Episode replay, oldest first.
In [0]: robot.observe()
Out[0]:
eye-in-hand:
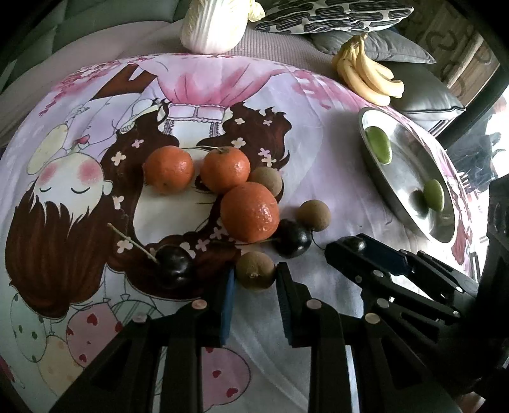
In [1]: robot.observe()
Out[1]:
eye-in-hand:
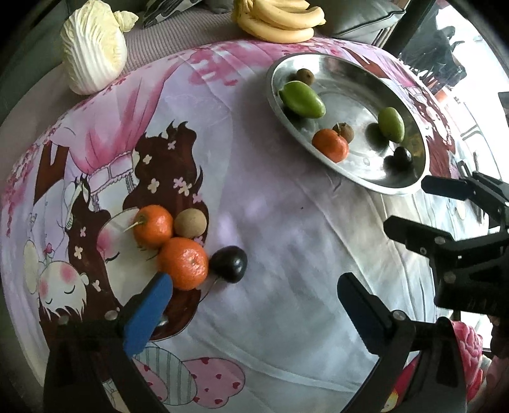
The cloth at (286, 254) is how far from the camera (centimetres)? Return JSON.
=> {"estimate_cm": 16.7}
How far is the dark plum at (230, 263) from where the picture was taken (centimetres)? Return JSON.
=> {"estimate_cm": 14.7}
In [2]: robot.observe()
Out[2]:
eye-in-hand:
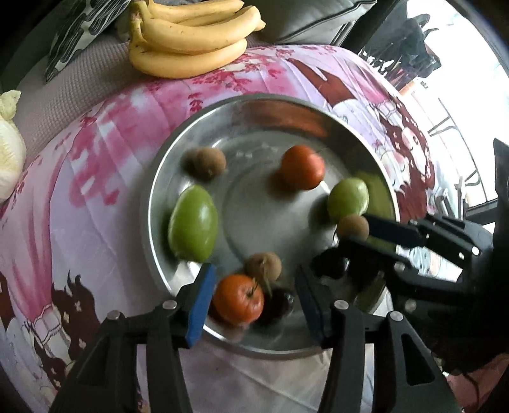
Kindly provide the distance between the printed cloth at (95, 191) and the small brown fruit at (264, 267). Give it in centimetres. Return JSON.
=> {"estimate_cm": 16.9}
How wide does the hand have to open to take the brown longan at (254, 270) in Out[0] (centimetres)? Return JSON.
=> {"estimate_cm": 2.4}
